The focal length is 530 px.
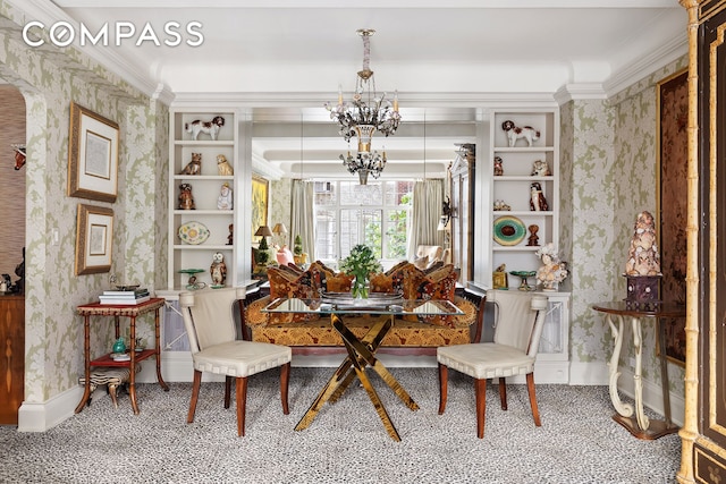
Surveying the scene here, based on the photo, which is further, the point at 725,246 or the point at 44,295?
the point at 44,295

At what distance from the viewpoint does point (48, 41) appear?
3.21m

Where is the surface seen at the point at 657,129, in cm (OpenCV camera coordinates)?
(222, -85, 396)

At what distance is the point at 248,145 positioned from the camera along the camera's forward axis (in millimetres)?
5707

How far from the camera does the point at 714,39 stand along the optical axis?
2.54m

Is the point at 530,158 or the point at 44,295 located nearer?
the point at 44,295

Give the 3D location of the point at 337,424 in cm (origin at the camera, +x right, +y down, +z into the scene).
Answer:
(-17, 125, 358)

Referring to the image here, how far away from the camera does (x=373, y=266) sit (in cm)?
381

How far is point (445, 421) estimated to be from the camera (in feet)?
12.0

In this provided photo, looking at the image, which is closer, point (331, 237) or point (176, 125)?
point (176, 125)

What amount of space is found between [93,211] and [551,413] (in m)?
3.82

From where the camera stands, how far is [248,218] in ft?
17.8

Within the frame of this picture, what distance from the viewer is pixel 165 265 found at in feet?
16.4

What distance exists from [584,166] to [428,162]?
6104 millimetres

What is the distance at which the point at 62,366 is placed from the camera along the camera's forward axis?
3.74 m

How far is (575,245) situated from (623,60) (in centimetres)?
162

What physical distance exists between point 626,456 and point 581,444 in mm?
257

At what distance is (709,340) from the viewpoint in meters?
2.55

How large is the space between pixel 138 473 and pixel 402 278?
2811 millimetres

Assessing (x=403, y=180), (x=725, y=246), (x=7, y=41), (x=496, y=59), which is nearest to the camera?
(x=725, y=246)

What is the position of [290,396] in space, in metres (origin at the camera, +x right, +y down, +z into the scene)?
(-0.58, 1.25, 4.24)

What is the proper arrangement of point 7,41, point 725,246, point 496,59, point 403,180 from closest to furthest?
point 725,246 → point 7,41 → point 496,59 → point 403,180

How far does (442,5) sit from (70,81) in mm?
2717
